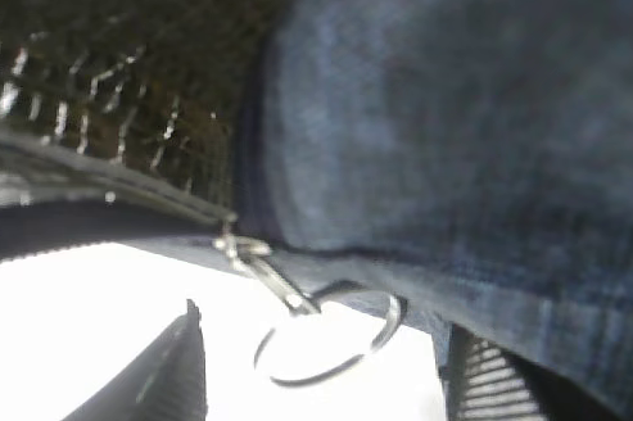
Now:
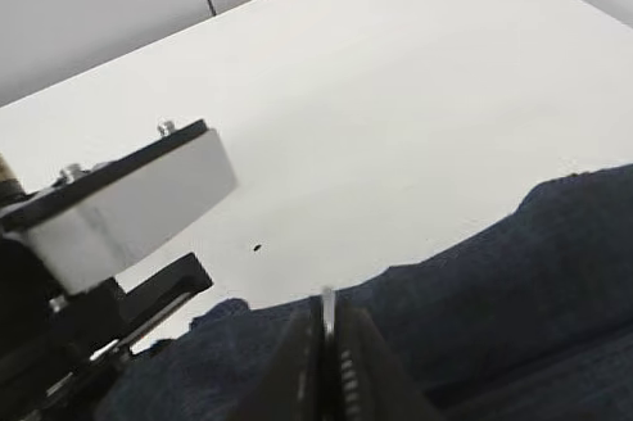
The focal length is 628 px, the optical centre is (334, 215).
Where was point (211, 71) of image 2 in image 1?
out of view
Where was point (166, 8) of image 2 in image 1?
out of view
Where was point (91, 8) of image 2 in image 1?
out of view
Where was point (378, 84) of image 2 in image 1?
out of view
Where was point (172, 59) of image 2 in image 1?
out of view
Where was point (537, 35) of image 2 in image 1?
out of view
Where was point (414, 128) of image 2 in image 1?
out of view
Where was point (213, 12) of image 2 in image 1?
out of view
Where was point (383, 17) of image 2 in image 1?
out of view
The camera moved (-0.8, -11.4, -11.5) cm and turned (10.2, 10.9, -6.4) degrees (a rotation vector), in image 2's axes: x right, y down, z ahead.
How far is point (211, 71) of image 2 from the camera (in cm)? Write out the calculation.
Match in image 1: out of view, so can't triangulate
Estimated depth ~ 63.9 cm
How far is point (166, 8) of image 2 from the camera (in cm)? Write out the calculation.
Match in image 1: out of view, so can't triangulate
Estimated depth ~ 68.6 cm
